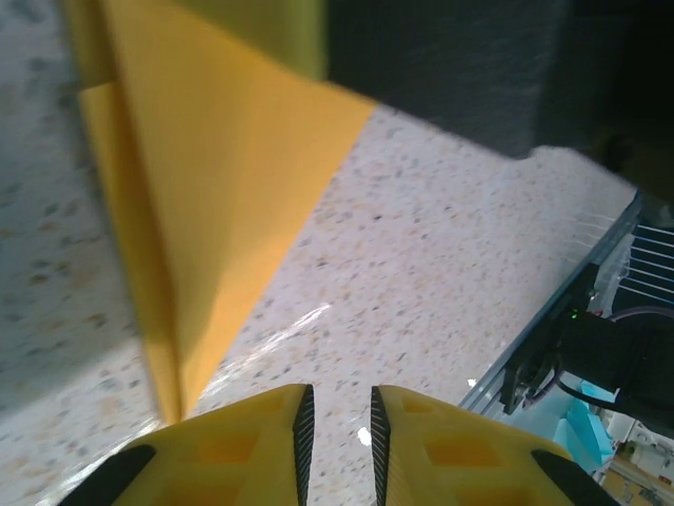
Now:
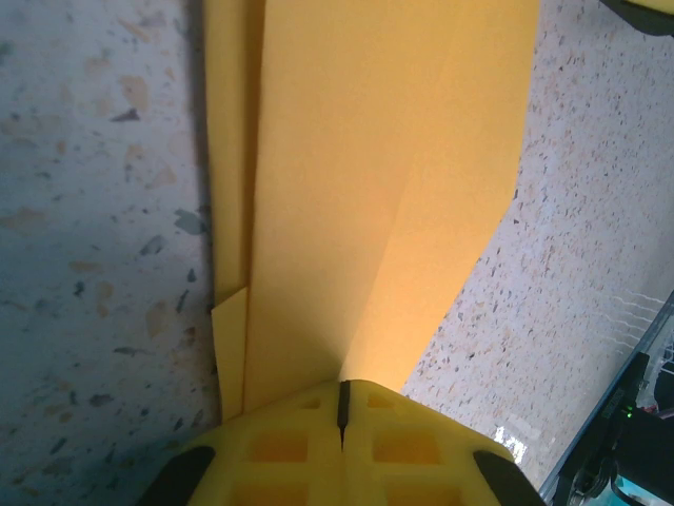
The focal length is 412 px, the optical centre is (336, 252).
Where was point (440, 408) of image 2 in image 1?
[348, 263]
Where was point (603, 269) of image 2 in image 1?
[533, 162]
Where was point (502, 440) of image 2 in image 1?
[430, 315]
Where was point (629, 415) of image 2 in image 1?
[574, 317]
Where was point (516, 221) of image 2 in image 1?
hidden
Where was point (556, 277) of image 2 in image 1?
[472, 158]
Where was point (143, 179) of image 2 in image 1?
out of view
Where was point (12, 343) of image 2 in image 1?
out of view
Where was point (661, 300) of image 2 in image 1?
[610, 217]
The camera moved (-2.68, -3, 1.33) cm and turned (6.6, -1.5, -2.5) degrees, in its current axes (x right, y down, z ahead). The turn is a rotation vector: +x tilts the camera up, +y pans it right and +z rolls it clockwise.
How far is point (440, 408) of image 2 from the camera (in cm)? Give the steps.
Same point in image 1: (348, 263)
Lens distortion: small
Without the rotation = (348, 263) rotated by (-6.6, 1.5, 2.5) degrees = (357, 312)
Parallax in y = 312 − 408 = -96 px
Pixels from centre = 312 − 252 = 60 px
Depth = (focal length × move down − pixels from centre × move ahead) ÷ parallax = (412 × (-3) − 60 × 1.33) ÷ (-96) = (-1236 − 79.8) ÷ (-96) = -1315.8 ÷ (-96) = 13.7 cm
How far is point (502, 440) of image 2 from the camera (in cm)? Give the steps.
Same point in image 1: (430, 315)
Lens distortion: small
Without the rotation = (430, 315) rotated by (-6.6, 1.5, 2.5) degrees = (440, 370)
Parallax in y = 370 − 440 = -70 px
Pixels from centre = 370 − 252 = 118 px
Depth = (focal length × move down − pixels from centre × move ahead) ÷ parallax = (412 × (-3) − 118 × 1.33) ÷ (-70) = (-1236 − 156.94) ÷ (-70) = -1392.94 ÷ (-70) = 19.9 cm
